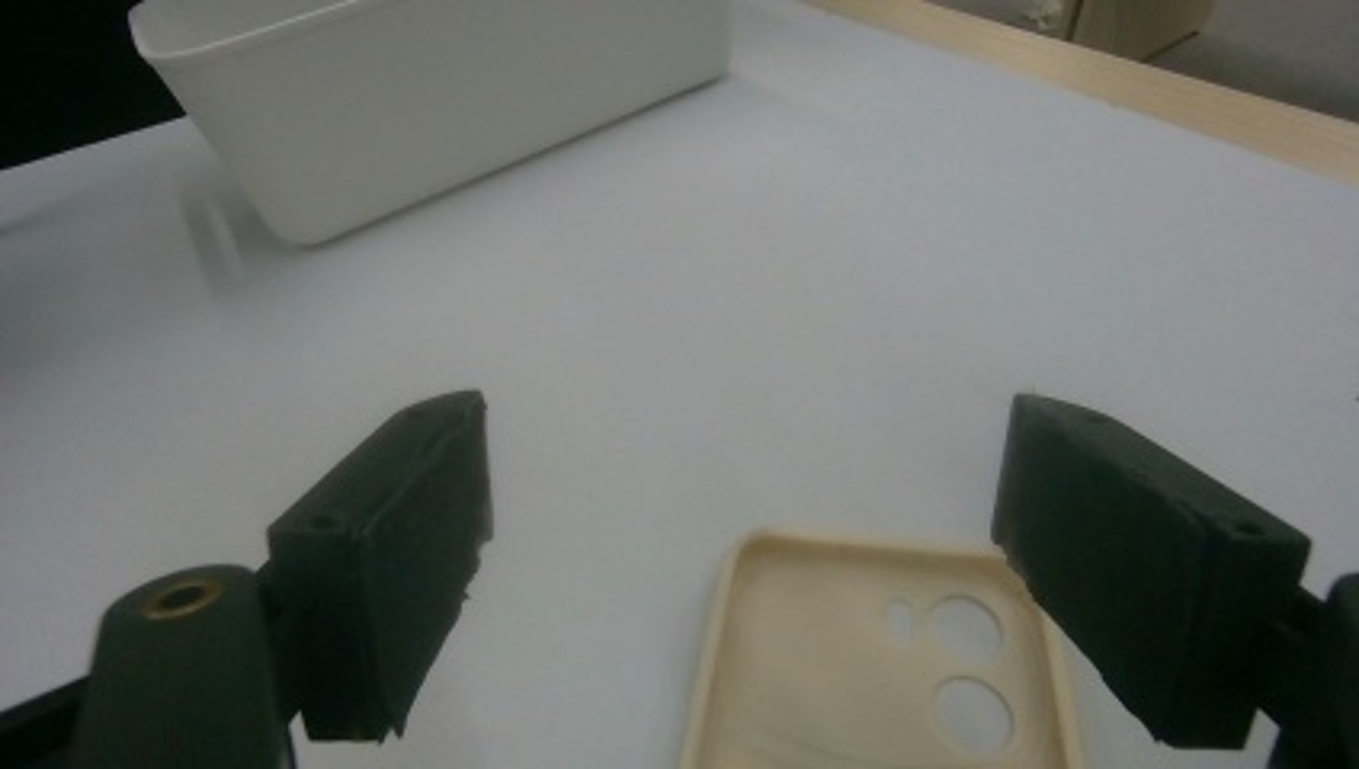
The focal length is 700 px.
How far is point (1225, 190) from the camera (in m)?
0.280
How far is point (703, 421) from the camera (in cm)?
22.9
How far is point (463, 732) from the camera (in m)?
0.171
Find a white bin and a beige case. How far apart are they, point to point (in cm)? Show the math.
White bin: pixel (360, 104), depth ~ 29.4 cm
Beige case: pixel (886, 664), depth ~ 17.0 cm
Gap across the image ~ 26.4 cm
Depth gap = 29.4 - 17.0 = 12.4 cm
Straight-line distance = sqrt(gap across the image**2 + depth gap**2) = sqrt(26.4**2 + 12.4**2) = 29.2 cm
